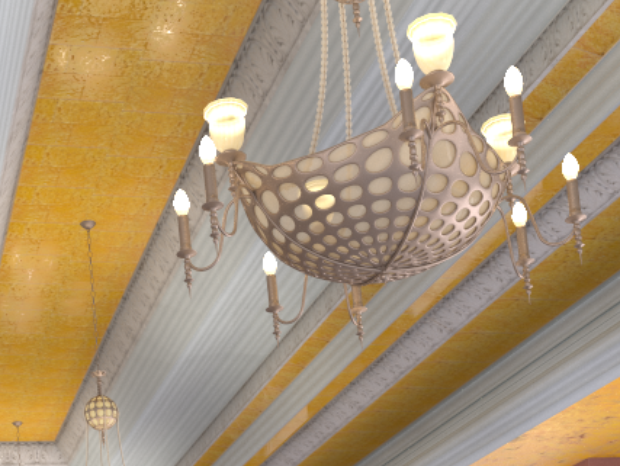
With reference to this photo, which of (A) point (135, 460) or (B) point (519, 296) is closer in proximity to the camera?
(B) point (519, 296)

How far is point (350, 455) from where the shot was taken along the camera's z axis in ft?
29.0

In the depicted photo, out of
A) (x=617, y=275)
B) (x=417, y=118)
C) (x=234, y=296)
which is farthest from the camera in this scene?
(x=234, y=296)

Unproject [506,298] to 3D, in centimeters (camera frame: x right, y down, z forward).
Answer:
(96, 33, 641)

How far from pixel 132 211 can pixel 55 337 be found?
6.67 feet

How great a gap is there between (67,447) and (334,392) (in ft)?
14.7

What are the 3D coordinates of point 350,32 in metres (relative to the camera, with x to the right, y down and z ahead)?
(0.15, -0.78, 5.67)

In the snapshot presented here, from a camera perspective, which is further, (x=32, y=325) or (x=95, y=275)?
(x=32, y=325)

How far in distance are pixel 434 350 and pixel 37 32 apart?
2.67 metres

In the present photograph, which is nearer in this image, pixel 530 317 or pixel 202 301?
pixel 530 317

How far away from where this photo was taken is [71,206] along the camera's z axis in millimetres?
7502

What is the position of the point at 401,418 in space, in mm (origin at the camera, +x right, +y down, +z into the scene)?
(602, 1162, 8145)

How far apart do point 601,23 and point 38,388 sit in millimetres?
6500

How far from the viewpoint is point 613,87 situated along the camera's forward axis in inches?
199

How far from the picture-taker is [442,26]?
3.27 m

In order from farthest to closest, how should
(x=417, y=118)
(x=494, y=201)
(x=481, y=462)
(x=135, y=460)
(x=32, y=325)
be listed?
(x=135, y=460)
(x=32, y=325)
(x=481, y=462)
(x=494, y=201)
(x=417, y=118)

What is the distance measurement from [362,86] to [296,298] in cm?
199

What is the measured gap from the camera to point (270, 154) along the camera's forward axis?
654 cm

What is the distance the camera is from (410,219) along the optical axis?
334 cm

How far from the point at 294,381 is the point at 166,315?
3.20ft

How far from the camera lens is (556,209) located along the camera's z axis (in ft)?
18.8

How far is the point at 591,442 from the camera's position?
6959mm

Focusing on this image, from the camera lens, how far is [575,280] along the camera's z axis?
632cm
